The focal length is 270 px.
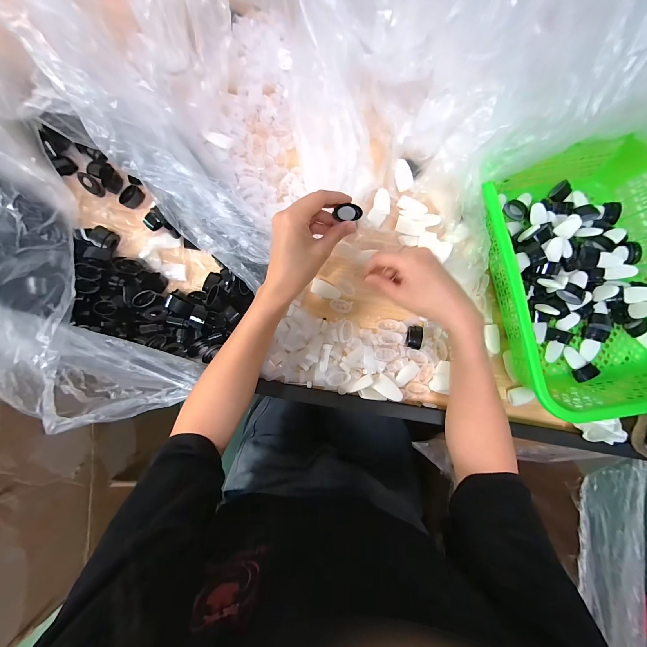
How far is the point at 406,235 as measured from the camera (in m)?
0.41

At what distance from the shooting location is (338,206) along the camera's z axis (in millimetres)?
321

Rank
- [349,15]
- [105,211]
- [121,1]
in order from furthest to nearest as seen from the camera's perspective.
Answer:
[105,211], [349,15], [121,1]

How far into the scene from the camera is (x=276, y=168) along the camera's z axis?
1.401 feet

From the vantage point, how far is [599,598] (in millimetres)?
465

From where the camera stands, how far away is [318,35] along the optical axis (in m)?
0.30

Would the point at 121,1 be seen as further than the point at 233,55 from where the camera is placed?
No

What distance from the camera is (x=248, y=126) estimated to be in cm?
43.5

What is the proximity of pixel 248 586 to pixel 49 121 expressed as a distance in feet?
1.88

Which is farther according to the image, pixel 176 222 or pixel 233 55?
pixel 233 55

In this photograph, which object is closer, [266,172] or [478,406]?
[478,406]

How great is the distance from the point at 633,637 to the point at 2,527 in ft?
3.40

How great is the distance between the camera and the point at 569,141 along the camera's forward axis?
292 mm

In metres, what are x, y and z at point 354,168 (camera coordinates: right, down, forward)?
(0.039, -0.198, 0.349)

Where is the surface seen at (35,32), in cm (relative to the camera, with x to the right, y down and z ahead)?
(-26.1, -26.4, 24.7)

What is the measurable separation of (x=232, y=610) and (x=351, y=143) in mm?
470

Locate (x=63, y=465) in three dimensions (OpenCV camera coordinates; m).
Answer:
(-0.501, 0.274, 0.526)

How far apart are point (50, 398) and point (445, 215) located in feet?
1.84

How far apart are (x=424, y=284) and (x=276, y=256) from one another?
16.3 centimetres

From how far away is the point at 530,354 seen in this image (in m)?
0.33

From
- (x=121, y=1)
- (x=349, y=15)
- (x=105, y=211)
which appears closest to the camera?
(x=121, y=1)

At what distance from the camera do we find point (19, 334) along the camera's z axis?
1.026ft

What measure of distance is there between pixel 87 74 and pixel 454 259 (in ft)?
1.56
